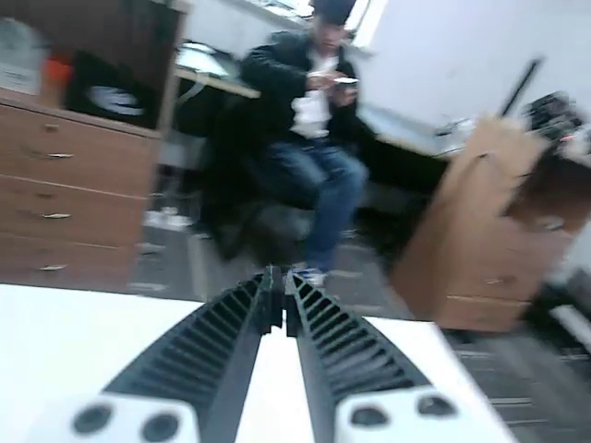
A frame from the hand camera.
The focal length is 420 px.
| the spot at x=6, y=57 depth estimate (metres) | 1.0 |
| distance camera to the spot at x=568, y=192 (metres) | 1.5 |
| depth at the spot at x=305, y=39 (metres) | 1.7 |
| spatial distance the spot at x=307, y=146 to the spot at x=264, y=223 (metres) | 0.6 |
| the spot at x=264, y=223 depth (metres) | 2.1 |
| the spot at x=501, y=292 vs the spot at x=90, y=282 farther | spot at x=501, y=292 |
